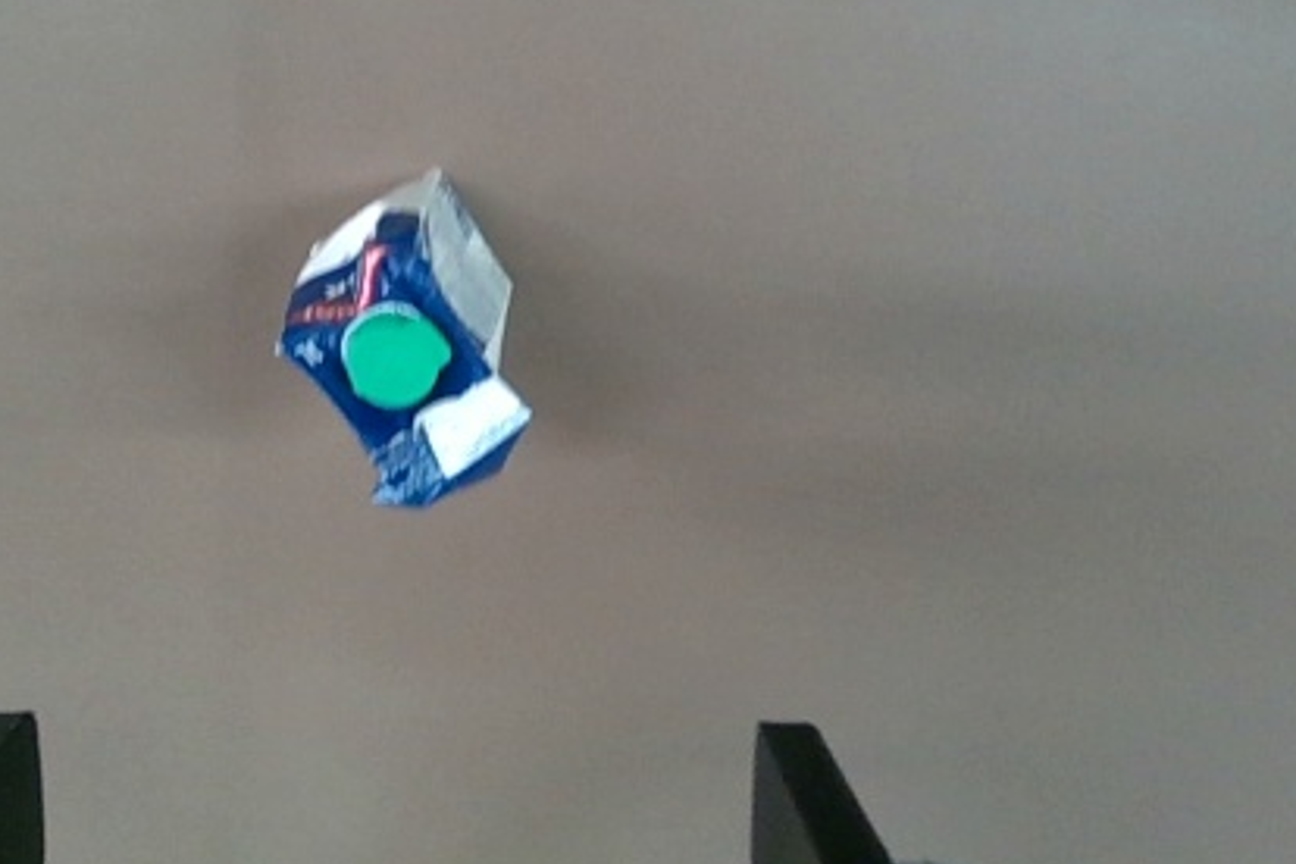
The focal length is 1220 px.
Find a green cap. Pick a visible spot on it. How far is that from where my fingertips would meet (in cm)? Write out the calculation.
Where the fingertips would meet: at (410, 752), depth ≈ 16.4 cm
Green cap: at (396, 352), depth ≈ 39.6 cm
Forward = object depth - fingertip depth = 39.6 - 16.4 = 23.2 cm
Right of the fingertips ≈ -2.0 cm
Down from the fingertips ≈ -4.7 cm
Total distance = √(forward² + right² + down²) = √(23.2² + (-2.0)² + (-4.7)²) = 23.8 cm
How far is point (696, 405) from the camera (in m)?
0.614
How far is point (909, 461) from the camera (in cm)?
62.5
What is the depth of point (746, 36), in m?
0.568
